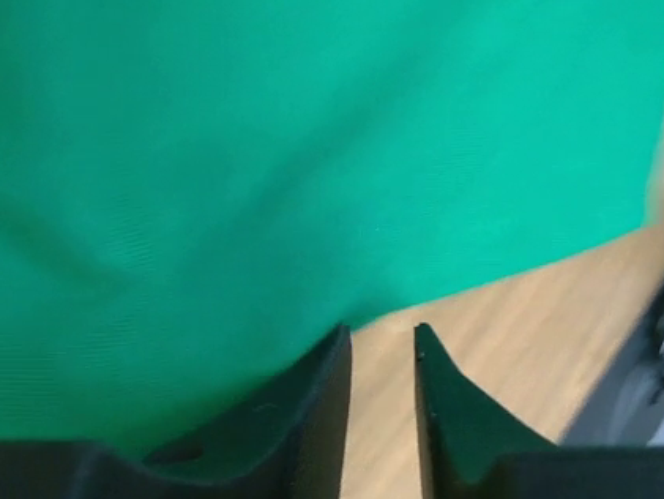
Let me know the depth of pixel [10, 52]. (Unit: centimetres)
9.4 centimetres
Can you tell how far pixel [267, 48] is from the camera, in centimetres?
12.1 centimetres
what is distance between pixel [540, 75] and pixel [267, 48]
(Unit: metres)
0.101 metres
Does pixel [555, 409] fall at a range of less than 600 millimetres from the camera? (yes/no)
Yes
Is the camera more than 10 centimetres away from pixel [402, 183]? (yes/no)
Yes
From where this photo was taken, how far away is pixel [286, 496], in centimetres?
6.6 centimetres
